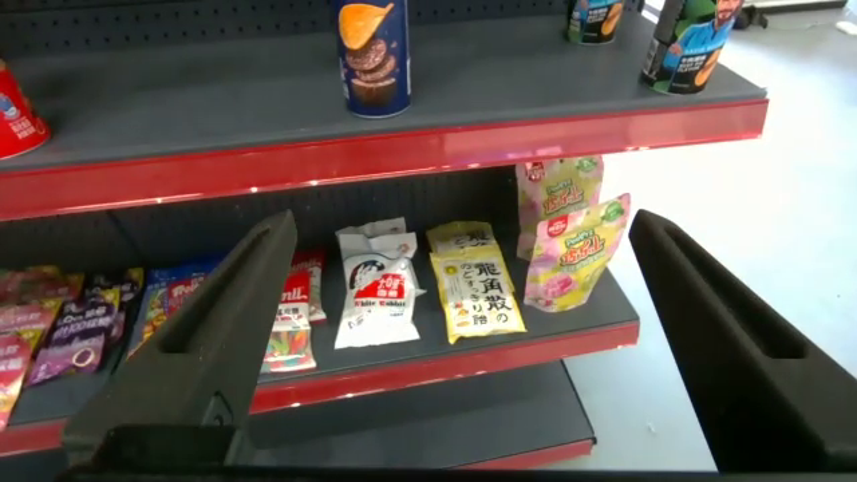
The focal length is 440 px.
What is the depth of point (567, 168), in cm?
75.2
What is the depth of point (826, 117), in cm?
230.3
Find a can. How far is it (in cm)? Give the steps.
Position in the image: (372, 19)
Endpoints: (338, 59), (408, 57)
Size in the image = √((408 - 338)² + (59 - 57)²) = 70 px
Real size ≈ 6.2 cm
Depth = focal length × real size / size in the image = 440 × 6.2 / 70 = 39.0 cm
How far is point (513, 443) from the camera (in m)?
1.016
